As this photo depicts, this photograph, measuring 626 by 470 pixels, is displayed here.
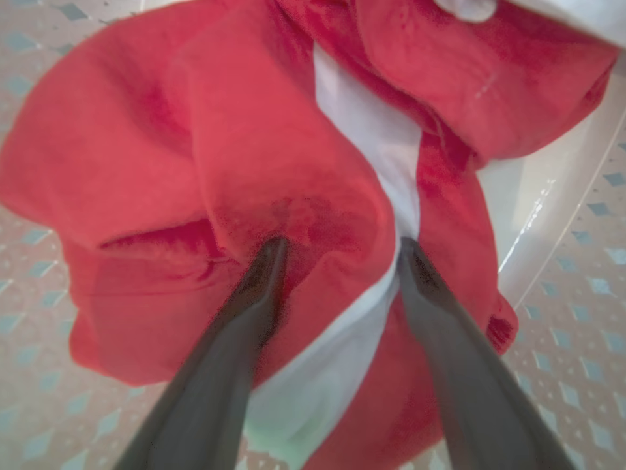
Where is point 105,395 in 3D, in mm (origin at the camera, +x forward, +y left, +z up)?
(131, 79, -62)

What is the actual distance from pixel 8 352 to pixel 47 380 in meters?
0.02

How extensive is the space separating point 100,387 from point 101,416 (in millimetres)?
12

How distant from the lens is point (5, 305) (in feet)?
0.41

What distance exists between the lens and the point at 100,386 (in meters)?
0.13

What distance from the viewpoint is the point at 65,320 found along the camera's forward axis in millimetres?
140

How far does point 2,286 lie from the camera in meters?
0.12

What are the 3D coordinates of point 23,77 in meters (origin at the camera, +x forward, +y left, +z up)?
(0.113, 0.099, 0.054)

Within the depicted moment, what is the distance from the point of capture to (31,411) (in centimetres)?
11.6

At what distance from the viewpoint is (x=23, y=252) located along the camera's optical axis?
0.13 metres

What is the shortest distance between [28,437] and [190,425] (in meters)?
0.09

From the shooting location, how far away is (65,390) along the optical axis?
12.5 cm

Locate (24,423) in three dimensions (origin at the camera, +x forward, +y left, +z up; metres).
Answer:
(0.112, 0.095, -0.063)

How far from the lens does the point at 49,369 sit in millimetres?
127

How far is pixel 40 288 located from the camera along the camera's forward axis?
0.14 m
